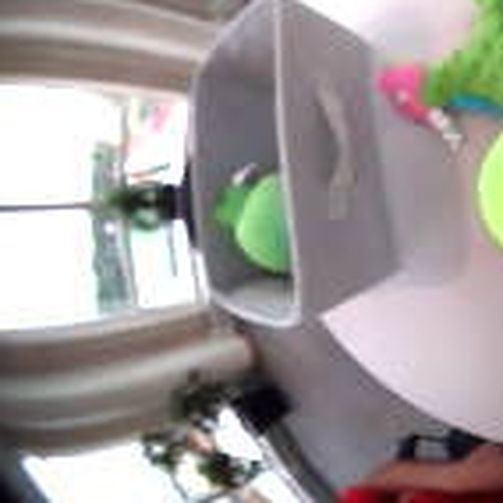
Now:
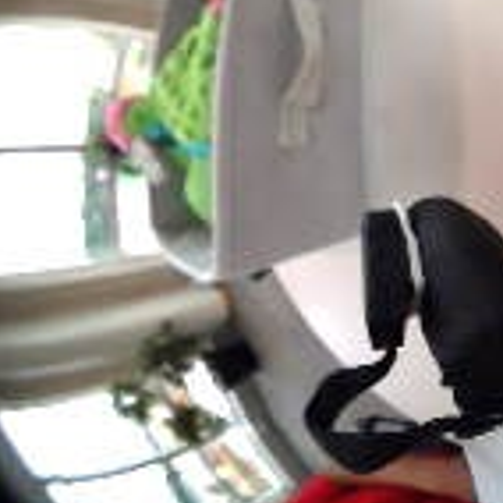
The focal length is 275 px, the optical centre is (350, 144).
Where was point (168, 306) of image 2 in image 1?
[193, 356]
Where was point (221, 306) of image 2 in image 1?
[245, 354]
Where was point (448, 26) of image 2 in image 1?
hidden
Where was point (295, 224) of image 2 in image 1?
[346, 276]
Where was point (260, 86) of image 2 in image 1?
[312, 179]
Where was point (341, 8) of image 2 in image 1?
[358, 98]
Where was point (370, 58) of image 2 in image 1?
[384, 135]
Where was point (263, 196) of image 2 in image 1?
[324, 259]
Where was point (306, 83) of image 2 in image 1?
[343, 170]
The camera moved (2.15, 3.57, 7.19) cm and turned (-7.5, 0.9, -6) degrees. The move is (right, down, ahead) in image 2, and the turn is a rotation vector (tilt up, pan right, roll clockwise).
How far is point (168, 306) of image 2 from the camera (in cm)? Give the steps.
In image 1: (193, 356)
Lens distortion: too large to triangulate
Depth: about 180.9 cm
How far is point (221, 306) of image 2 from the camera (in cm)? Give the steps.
In image 1: (245, 354)
Lens distortion: too large to triangulate
Depth: about 206.1 cm
